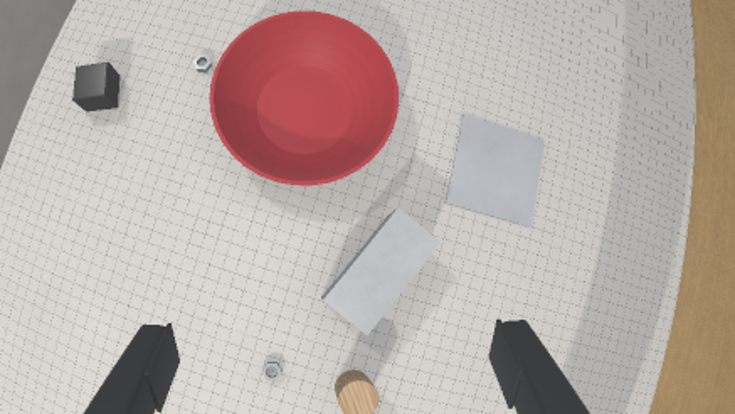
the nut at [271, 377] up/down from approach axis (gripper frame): 17 centimeters down
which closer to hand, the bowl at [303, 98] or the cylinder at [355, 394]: the cylinder
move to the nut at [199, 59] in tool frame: 11 centimeters left; 4 centimeters up; 29 centimeters forward
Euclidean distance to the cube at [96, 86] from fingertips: 31 centimeters
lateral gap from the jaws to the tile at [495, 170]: 13 centimeters right
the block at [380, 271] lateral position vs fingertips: 3 centimeters right
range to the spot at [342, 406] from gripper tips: 21 centimeters
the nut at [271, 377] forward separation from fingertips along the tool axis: 16 centimeters
